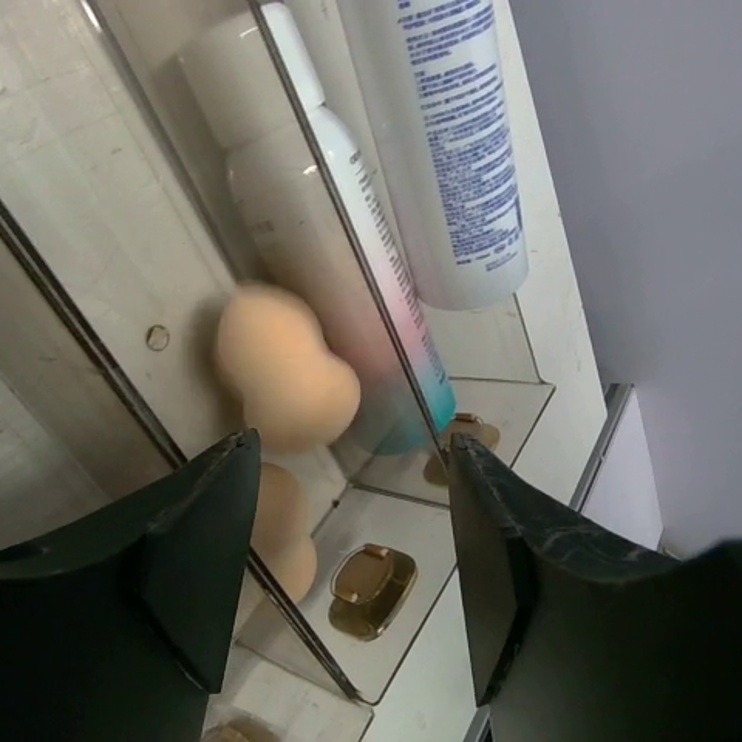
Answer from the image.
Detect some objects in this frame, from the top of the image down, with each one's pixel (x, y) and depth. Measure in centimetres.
1. white spray can: [430, 79], 17.0 cm
2. beige makeup sponge: [272, 351], 18.8 cm
3. beige makeup sponge: [282, 520], 19.4 cm
4. beige makeup sponge: [296, 569], 20.2 cm

